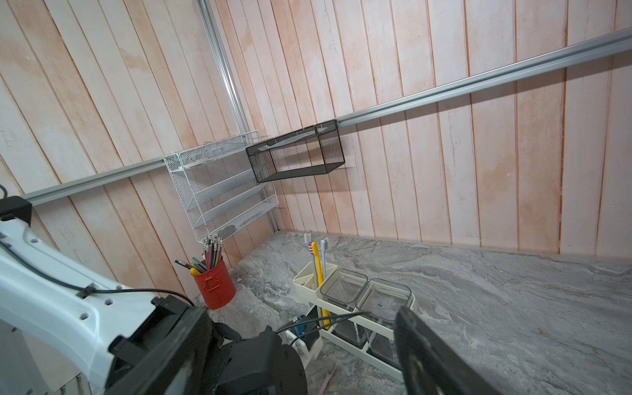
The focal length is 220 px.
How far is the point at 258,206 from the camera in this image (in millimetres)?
927

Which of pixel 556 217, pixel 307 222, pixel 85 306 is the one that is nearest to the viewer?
pixel 85 306

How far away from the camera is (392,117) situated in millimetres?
620

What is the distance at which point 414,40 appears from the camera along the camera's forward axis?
52.6 cm

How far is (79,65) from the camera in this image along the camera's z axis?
597mm

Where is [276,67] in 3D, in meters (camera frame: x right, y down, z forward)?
(-0.097, -0.430, 0.797)

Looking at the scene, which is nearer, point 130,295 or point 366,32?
point 130,295

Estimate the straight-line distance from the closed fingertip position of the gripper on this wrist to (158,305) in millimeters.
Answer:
204

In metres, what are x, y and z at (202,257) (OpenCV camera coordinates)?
(-0.372, 0.216, 0.817)

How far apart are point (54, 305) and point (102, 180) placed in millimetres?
539

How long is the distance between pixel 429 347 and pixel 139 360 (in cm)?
23.9

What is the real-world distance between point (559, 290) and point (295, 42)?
86.1cm

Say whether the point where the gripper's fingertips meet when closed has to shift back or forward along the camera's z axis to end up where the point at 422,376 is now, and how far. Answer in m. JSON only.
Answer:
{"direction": "back", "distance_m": 0.017}

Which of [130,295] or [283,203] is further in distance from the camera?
[283,203]

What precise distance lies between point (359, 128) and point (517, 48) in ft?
1.19

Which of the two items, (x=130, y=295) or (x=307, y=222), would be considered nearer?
(x=130, y=295)

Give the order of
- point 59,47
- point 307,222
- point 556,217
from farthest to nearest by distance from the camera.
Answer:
point 307,222
point 59,47
point 556,217

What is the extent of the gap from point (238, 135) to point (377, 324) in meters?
0.74

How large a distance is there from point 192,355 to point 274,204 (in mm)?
904

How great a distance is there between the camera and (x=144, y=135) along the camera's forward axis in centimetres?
71.0

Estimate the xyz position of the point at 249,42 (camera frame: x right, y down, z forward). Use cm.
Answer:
(-20.4, -53.7, 83.5)

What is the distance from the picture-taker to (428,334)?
7.4 centimetres

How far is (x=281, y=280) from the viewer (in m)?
0.69

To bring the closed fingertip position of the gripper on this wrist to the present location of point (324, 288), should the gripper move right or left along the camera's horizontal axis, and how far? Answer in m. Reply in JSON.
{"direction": "right", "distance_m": 0.042}

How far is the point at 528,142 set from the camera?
46.5 cm

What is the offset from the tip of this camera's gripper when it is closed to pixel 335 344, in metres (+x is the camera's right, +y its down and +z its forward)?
(0.066, 0.233, 0.353)

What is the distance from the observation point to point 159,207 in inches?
28.49
